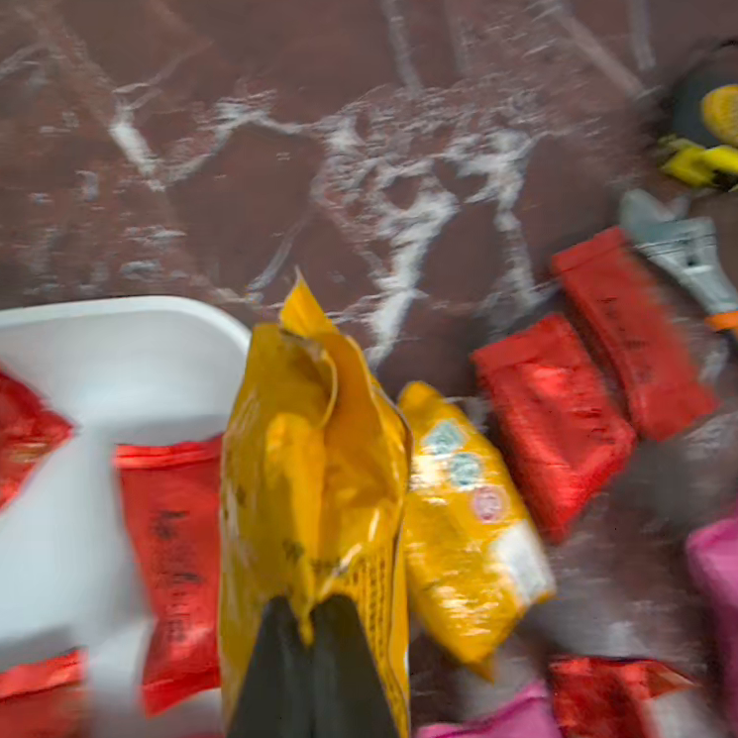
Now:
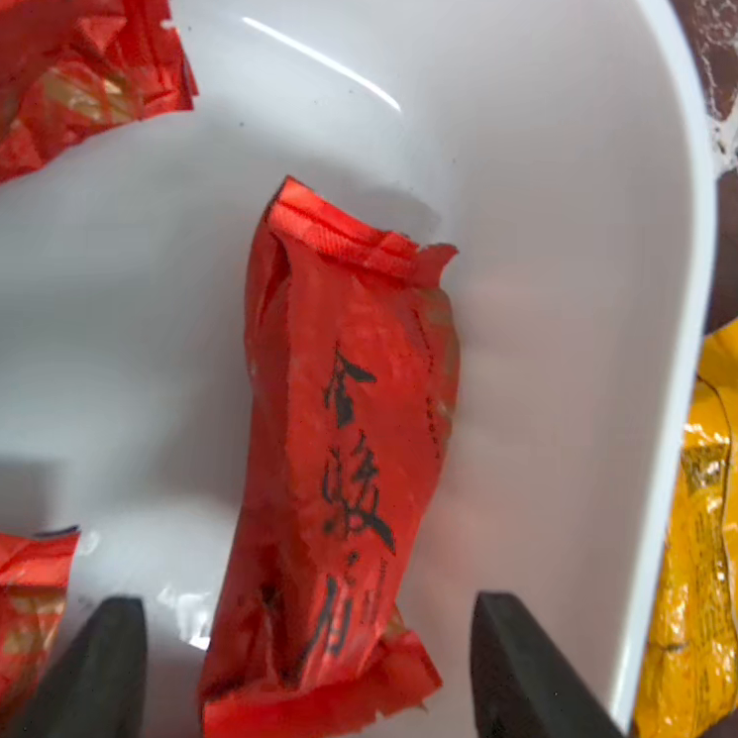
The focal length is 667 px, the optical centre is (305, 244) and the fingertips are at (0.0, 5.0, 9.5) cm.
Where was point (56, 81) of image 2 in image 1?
[11, 455]
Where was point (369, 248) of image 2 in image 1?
[173, 454]
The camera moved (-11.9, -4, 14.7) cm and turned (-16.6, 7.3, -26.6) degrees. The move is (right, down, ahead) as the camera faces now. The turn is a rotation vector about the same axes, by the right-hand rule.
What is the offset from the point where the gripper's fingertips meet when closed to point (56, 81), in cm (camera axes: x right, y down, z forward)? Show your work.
In image 1: (11, 455)
Lens distortion: small
Without the rotation = (11, 455) rotated by (16.6, -7.3, 26.6) degrees = (-112, 89)
Parallax in x = -112 − 56 = -168 px
Pixels from centre = -112 − 305 = -417 px
Depth = (focal length × move right − pixels from centre × move ahead) ÷ parallax = (667 × (-11.9) − (-417) × 14.7) ÷ (-168) = (-7937.3 − (-6129.9)) ÷ (-168) = -1807.4 ÷ (-168) = 10.8 cm
Right of the camera = (x − centre x) × depth ÷ focal length = (56 − 305) × 10.8 ÷ 667 = -4.0 cm
Down from the camera = (y − centre y) × depth ÷ focal length = (81 − 244) × 10.8 ÷ 667 = -2.6 cm
Offset = (right, down, depth) − fingertips = (-4.0, -2.6, 10.8) − (0.0, 5.0, 9.5) = (-4.0, -7.6, 1.3) cm
Would the fingertips close on that exact spot? no
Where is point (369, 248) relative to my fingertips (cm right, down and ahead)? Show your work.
In image 1: (173, 454)
Lens distortion: small
Without the rotation = (173, 454) rotated by (16.6, -7.3, 26.6) degrees = (53, 165)
Parallax in x = 53 − 369 = -316 px
Pixels from centre = 53 − 305 = -252 px
Depth = (focal length × move right − pixels from centre × move ahead) ÷ parallax = (667 × (-11.9) − (-252) × 14.7) ÷ (-316) = (-7937.3 − (-3704.4)) ÷ (-316) = -4232.9 ÷ (-316) = 13.4 cm
Right of the camera = (x − centre x) × depth ÷ focal length = (369 − 305) × 13.4 ÷ 667 = 1.3 cm
Down from the camera = (y − centre y) × depth ÷ focal length = (248 − 244) × 13.4 ÷ 667 = 0.1 cm
Offset = (right, down, depth) − fingertips = (1.3, 0.1, 13.4) − (0.0, 5.0, 9.5) = (1.3, -4.9, 3.9) cm
Would the fingertips close on that exact spot? no
